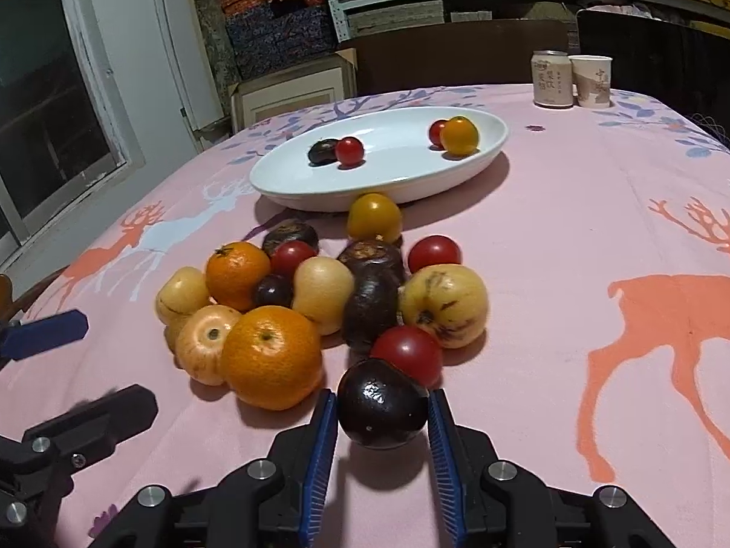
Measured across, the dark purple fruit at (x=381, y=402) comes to 1.2 inches.
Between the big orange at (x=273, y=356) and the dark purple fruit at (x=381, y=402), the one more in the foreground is the dark purple fruit.
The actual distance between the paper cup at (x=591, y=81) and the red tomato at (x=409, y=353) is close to 21.6 inches.
